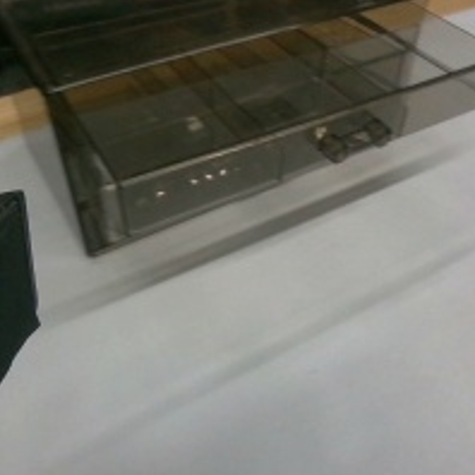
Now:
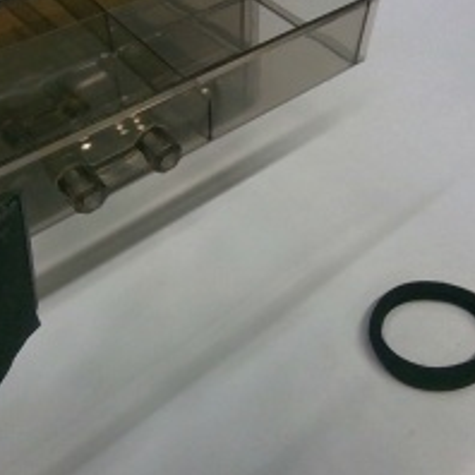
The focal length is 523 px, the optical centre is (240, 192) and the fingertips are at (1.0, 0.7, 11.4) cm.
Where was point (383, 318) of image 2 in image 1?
out of view
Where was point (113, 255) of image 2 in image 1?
[297, 224]
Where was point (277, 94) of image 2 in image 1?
[423, 121]
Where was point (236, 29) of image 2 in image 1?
[392, 75]
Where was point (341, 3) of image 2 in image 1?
out of view
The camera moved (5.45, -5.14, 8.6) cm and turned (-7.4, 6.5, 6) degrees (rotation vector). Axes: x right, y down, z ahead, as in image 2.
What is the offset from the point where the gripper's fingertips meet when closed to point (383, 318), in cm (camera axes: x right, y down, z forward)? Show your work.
Match in image 1: out of view, so can't triangulate
Estimated depth ≈ 20.8 cm
Right of the camera = (x − centre x) × depth / focal length = (383 − 240) × 20.8 / 523 = 5.7 cm
Down from the camera = (y − centre y) × depth / focal length = (318 − 192) × 20.8 / 523 = 5.0 cm
Offset = (right, down, depth) − fingertips = (5.7, 5.0, 20.8) − (1.0, 0.7, 11.4) = (4.7, 4.3, 9.4) cm
Between the fingers? no
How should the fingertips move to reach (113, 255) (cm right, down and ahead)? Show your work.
Match in image 1: (297, 224)
Lens distortion: small
Corrected for the turn = (297, 224) rotated by (7.4, -6.5, -6) degrees = (237, 153)
Shift in x = 237 − 113 = 124 px
Pixels from centre = 237 − 240 = -3 px
Depth = (focal length × move right − pixels from centre × move ahead) / shift = (523 × 5.45 − (-3) × 8.6) / 124 = (2850.35 − (-25.8)) / 124 = 2876.15 / 124 = 23.2 cm
Right of the camera = (x − centre x) × depth / focal length = (113 − 240) × 23.2 / 523 = -5.6 cm
Down from the camera = (y − centre y) × depth / focal length = (255 − 192) × 23.2 / 523 = 2.8 cm
Offset = (right, down, depth) − fingertips = (-5.6, 2.8, 23.2) − (1.0, 0.7, 11.4) = (-6.6, 2.1, 11.8) cm
Between the fingers? no
